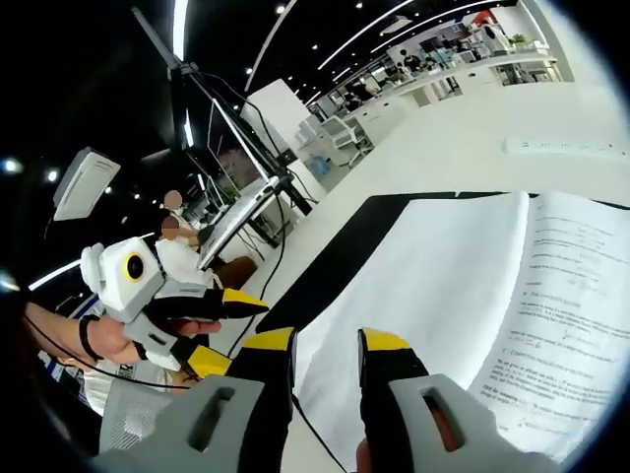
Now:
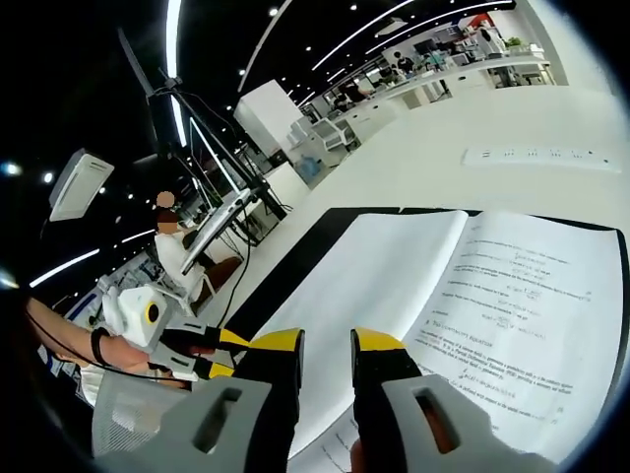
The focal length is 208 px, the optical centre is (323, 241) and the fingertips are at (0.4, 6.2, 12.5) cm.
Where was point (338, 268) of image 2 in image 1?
[397, 257]
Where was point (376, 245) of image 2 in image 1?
[440, 230]
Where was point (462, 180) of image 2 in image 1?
[508, 168]
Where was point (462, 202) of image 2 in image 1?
[514, 187]
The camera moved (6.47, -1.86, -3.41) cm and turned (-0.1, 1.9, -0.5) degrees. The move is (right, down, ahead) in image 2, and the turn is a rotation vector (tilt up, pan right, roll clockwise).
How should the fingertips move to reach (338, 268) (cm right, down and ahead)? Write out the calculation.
Match in image 1: (397, 257)
Lens distortion: too large to triangulate
Depth by eye ≈ 26.3 cm
Right of the camera = (x - centre x) * depth / focal length = (338 - 323) * 26.3 / 208 = 1.9 cm
Down from the camera = (y - centre y) * depth / focal length = (268 - 241) * 26.3 / 208 = 3.4 cm
Offset = (right, down, depth) - fingertips = (1.9, 3.4, 26.3) - (0.4, 6.2, 12.5) = (1.5, -2.8, 13.8) cm
Between the fingers? no
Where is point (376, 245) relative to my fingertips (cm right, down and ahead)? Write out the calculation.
Match in image 1: (440, 230)
Lens distortion: too large to triangulate
Depth by eye ≈ 24.7 cm
Right of the camera ≈ 6.5 cm
Down from the camera ≈ 0.6 cm
Offset = (right, down, depth) - fingertips = (6.5, 0.6, 24.7) - (0.4, 6.2, 12.5) = (6.1, -5.6, 12.2) cm
Between the fingers? no
